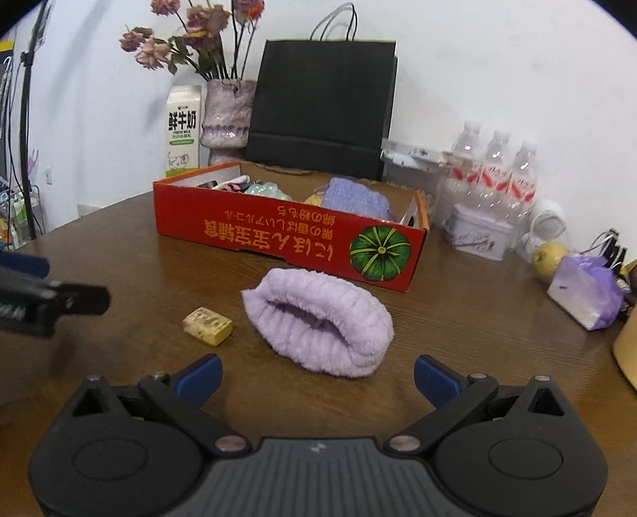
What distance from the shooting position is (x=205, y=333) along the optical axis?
193 millimetres

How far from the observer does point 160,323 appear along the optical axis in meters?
0.207

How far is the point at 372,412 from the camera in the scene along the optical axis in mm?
167

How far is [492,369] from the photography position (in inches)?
8.19

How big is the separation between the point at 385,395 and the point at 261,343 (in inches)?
3.66

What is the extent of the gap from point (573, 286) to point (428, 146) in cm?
37.4

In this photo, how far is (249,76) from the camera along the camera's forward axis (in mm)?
543

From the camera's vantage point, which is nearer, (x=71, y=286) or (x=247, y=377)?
(x=71, y=286)

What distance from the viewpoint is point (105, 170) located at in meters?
0.807

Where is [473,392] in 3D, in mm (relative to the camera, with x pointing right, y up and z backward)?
(45, -31, -75)

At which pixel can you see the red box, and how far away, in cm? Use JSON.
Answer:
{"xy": [287, 235], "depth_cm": 29.8}

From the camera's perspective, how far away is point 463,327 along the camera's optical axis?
0.843ft

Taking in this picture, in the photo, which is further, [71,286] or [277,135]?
[277,135]

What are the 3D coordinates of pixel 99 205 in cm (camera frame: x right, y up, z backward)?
(-86.3, 32.4, -89.2)

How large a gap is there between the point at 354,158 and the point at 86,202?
113.7cm

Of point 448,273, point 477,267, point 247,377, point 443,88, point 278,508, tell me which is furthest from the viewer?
point 443,88

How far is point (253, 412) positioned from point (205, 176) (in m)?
0.382

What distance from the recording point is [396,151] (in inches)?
17.51
